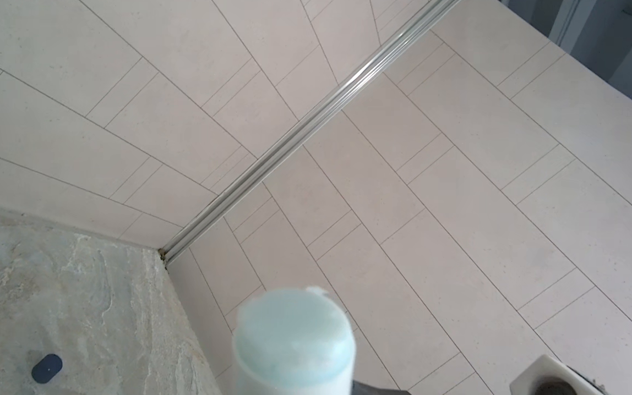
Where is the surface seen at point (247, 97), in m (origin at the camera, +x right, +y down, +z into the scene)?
(-0.145, -0.187, 0.743)

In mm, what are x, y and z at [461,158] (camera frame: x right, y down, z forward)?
(295, -73, 805)

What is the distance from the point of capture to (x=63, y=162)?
58.6cm

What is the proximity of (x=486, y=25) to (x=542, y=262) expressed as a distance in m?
0.491

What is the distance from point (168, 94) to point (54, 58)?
180mm

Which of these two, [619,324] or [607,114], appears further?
[607,114]

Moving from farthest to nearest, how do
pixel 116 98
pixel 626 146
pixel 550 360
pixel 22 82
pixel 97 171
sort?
1. pixel 626 146
2. pixel 97 171
3. pixel 116 98
4. pixel 22 82
5. pixel 550 360

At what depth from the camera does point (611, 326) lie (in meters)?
0.667

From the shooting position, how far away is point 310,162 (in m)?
0.893

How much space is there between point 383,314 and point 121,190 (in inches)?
22.84

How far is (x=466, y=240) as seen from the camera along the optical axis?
0.759 metres

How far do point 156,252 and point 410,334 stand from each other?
0.606 meters

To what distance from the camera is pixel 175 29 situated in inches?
22.01

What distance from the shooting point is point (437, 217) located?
785 mm

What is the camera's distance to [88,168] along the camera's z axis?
62.5cm

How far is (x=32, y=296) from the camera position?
0.495 meters

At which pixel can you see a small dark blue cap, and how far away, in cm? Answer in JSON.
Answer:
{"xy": [47, 367], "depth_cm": 42.4}

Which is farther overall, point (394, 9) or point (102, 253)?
point (394, 9)
